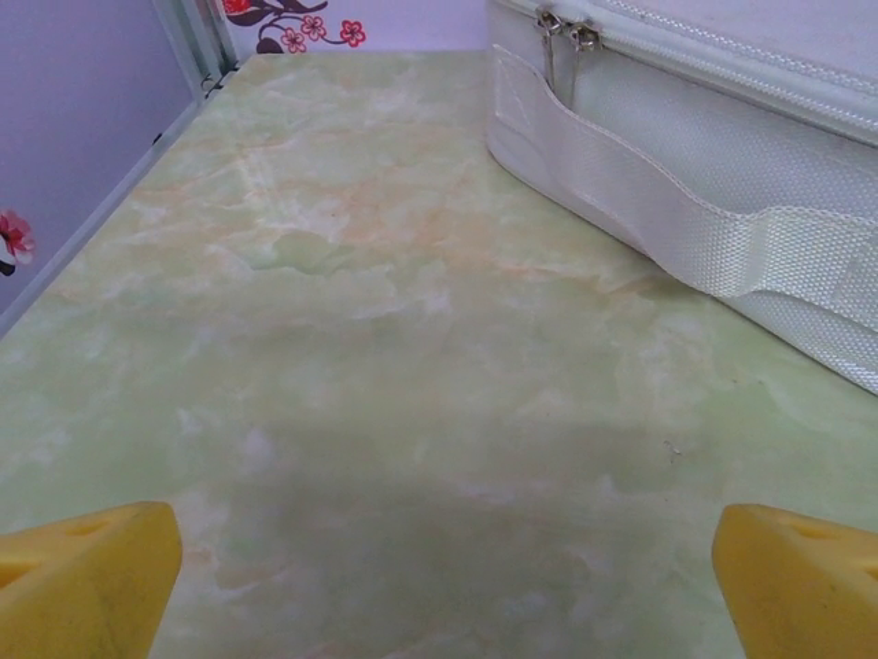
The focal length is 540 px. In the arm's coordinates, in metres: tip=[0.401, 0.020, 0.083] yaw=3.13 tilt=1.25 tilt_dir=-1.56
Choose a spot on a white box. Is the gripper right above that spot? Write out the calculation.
White box: pixel (686, 179)
Where the gripper would land: (462, 608)
Error right in the picture ~ 0.079 m
Error up in the picture ~ 0.118 m
Picture right, in the arm's axes = (cos(yaw), sin(yaw)) = (cos(3.13), sin(3.13)) = (-1.000, 0.012)
Picture up, in the arm's axes = (-sin(yaw), cos(yaw)) = (-0.012, -1.000)
Move = error right * picture right + error up * picture up = 0.079 * (-1.000, 0.012) + 0.118 * (-0.012, -1.000) = (-0.080, -0.117) m
Goal = tip + move = (0.401, 0.020) + (-0.080, -0.117) = (0.321, -0.097) m
Distance to move = sqrt((-0.080)**2 + (-0.117)**2) = 0.142 m
Lined up (within 0.02 m)? 0.142 >= 0.02, so no
